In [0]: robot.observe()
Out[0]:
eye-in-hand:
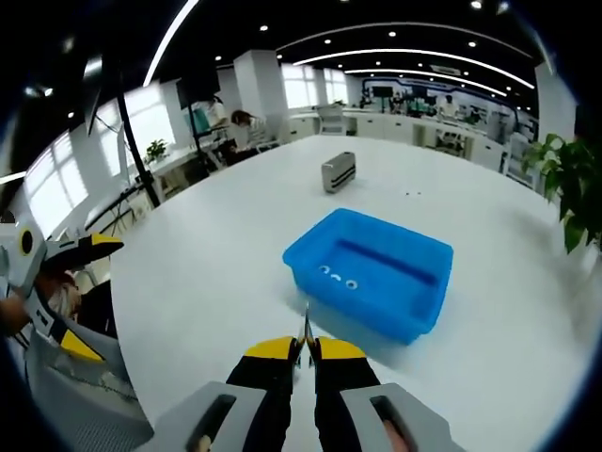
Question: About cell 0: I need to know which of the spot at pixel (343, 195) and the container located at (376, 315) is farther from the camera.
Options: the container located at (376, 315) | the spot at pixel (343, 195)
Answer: the spot at pixel (343, 195)

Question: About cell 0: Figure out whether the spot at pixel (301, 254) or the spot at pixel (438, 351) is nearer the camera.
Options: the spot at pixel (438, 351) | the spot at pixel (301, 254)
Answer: the spot at pixel (438, 351)

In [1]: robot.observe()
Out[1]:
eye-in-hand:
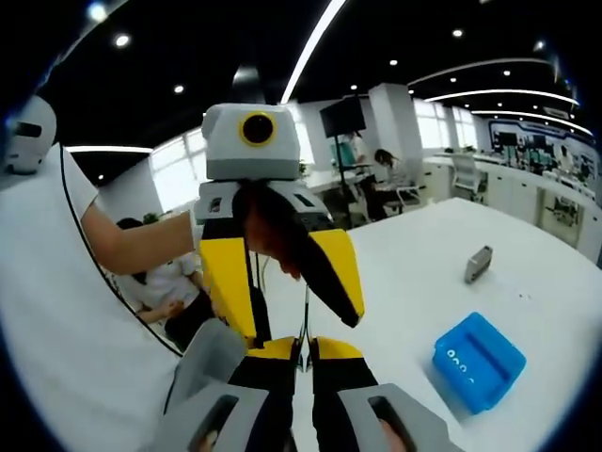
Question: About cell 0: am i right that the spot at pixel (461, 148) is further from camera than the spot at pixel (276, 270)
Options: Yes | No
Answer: Yes

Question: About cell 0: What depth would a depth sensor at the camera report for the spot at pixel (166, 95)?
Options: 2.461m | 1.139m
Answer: 2.461m

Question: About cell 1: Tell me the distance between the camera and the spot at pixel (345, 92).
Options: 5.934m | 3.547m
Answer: 3.547m

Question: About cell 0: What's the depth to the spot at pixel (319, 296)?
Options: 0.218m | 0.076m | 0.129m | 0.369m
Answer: 0.218m

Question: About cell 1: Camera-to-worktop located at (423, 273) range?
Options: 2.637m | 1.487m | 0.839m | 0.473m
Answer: 0.473m

